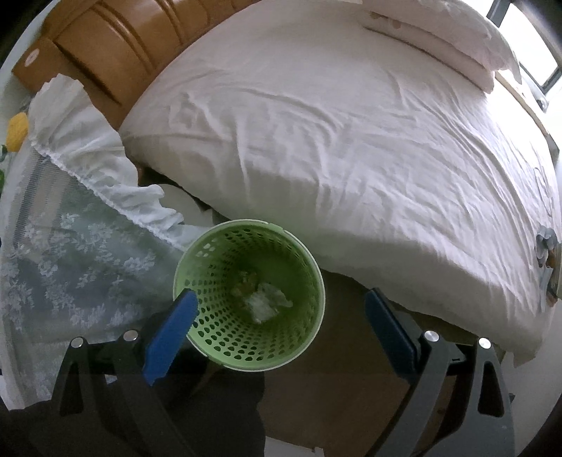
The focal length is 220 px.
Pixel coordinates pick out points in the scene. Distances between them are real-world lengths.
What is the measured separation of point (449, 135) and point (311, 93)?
1.322 ft

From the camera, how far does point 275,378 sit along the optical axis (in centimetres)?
76.3

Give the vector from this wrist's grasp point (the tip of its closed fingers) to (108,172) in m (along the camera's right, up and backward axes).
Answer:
(-0.246, 0.121, -0.100)

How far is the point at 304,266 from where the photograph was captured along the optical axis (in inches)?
16.19

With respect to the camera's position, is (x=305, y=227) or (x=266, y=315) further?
(x=266, y=315)

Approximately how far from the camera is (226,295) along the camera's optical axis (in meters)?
0.57

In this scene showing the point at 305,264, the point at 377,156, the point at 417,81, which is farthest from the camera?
the point at 417,81

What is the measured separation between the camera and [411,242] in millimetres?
358

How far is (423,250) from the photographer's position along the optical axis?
354 millimetres

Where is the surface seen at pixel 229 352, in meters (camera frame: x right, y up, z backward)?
(-0.098, -0.234, -0.363)

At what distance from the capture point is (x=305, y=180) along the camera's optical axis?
40.2cm

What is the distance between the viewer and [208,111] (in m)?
0.46

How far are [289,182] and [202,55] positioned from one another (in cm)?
60.1

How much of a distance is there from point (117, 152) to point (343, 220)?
39.6cm

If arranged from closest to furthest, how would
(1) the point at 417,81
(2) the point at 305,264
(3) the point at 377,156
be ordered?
(2) the point at 305,264 < (3) the point at 377,156 < (1) the point at 417,81

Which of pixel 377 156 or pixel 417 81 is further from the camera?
pixel 417 81

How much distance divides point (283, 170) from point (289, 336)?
0.34 meters

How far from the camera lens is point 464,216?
1.207 ft

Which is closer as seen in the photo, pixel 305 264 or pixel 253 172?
pixel 305 264

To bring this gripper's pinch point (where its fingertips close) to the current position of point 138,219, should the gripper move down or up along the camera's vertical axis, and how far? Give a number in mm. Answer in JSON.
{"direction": "up", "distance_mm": 57}

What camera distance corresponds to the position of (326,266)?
1.579 ft

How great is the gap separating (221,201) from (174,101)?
35.1cm

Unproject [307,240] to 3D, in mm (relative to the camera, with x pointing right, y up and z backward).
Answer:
(53, -19, -426)

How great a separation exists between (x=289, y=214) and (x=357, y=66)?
0.52 m

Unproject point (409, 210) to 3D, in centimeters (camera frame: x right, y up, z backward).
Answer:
(25.8, 4.1, -37.6)

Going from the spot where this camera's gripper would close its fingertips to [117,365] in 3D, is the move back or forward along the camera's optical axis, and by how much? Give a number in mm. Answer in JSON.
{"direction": "back", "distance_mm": 79}

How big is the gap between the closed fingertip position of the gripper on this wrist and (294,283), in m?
0.45
